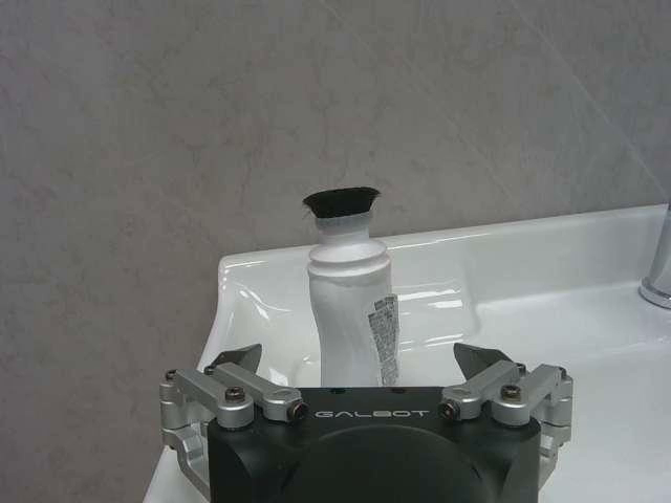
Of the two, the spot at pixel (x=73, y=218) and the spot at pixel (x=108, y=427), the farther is the spot at pixel (x=108, y=427).
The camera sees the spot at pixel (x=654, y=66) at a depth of 35.2 cm.
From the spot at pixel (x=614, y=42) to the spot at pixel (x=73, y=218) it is 48.0 cm.
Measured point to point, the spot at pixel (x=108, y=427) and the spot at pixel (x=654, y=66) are 61.2 cm apart.
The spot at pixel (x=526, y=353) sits 30.6 cm from the camera.
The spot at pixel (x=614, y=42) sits 34.2 cm from the camera.
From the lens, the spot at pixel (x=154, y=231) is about 35.4 cm away.
